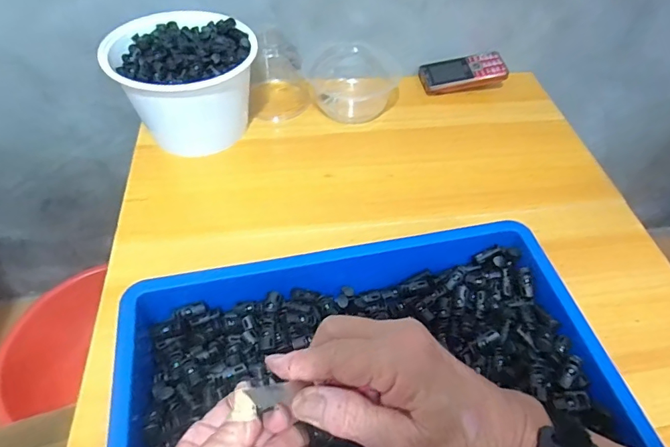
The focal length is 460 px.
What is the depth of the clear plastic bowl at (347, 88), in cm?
67.5
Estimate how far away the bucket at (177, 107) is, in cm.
58.6
